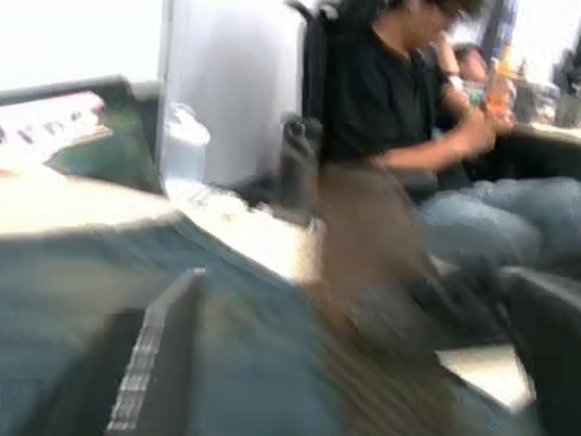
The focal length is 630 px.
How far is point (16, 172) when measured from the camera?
652 mm

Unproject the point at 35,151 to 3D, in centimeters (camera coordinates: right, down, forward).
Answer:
(-33.7, -8.7, 84.5)

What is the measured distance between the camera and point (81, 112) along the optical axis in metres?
0.961

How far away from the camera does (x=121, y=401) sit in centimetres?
6.7

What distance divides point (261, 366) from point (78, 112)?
2.323 ft

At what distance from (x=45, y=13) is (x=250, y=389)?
0.877m

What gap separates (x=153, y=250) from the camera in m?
0.507

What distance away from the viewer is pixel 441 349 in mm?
128

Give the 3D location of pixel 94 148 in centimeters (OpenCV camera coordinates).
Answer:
(-30.0, -10.5, 97.9)

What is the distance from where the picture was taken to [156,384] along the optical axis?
0.073 meters

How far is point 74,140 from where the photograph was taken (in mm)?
932

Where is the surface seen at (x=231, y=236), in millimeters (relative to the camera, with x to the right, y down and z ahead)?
(-55, 18, 589)

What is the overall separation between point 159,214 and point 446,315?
49.9 centimetres

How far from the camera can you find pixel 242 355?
36.5 centimetres

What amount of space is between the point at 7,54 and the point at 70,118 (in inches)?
5.57

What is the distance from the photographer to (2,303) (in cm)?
38.3

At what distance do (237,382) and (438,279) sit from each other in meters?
0.228
